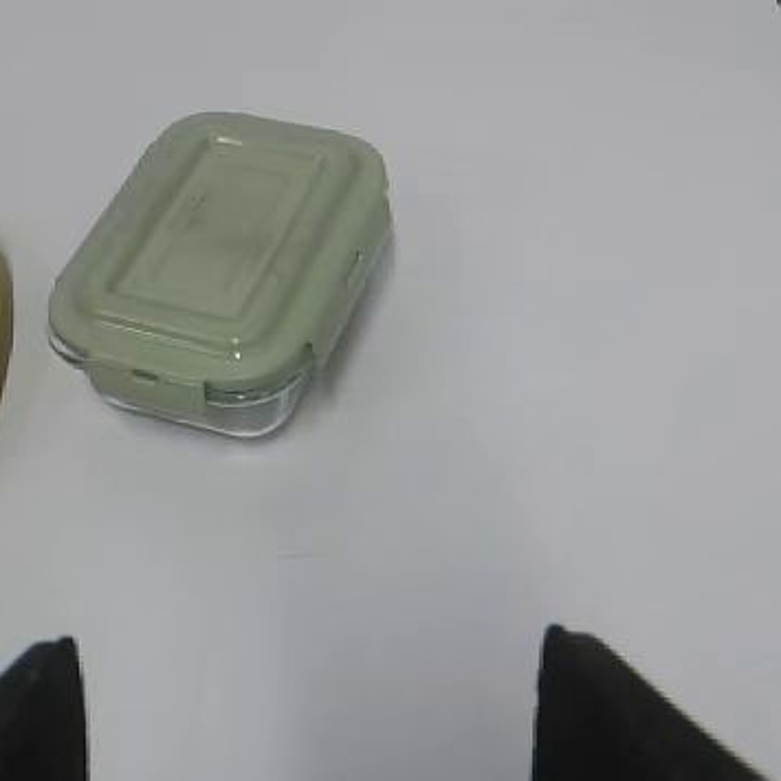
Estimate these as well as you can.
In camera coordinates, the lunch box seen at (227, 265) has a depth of 40 centimetres.
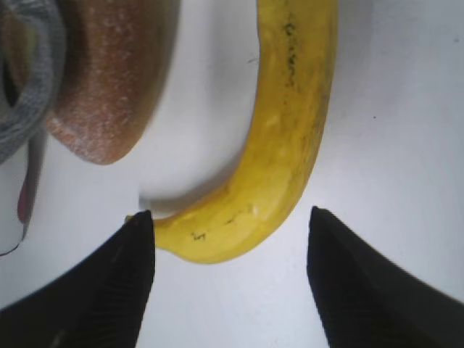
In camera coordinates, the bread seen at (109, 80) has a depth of 19 centimetres.
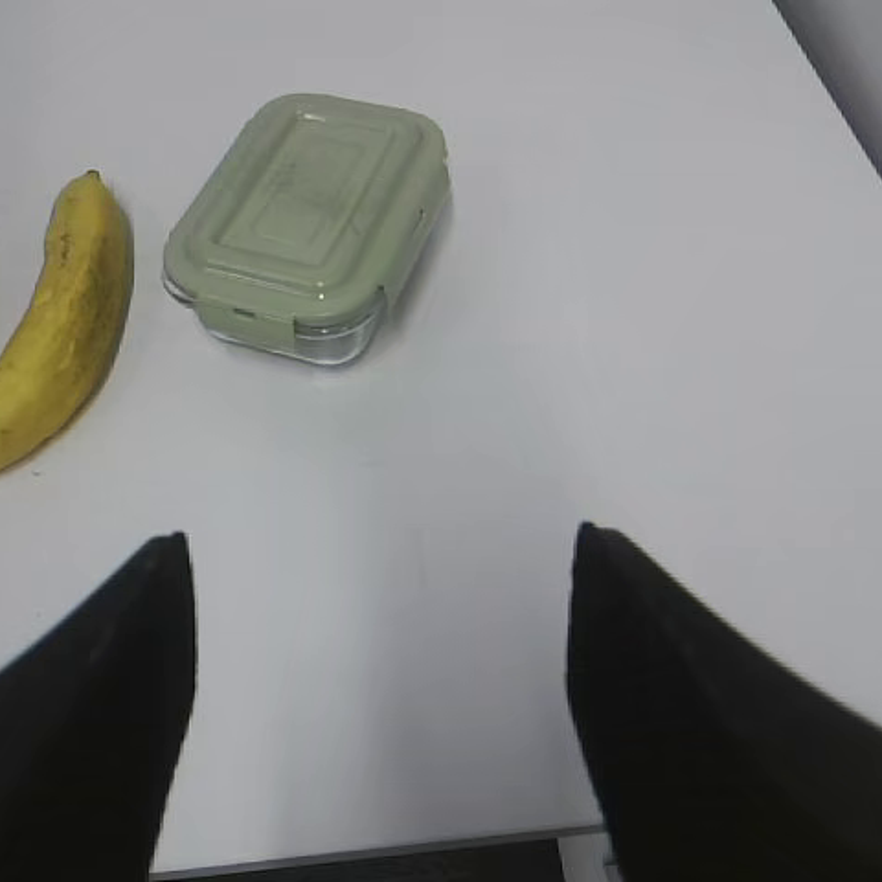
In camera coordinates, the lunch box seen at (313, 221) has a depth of 40 centimetres.
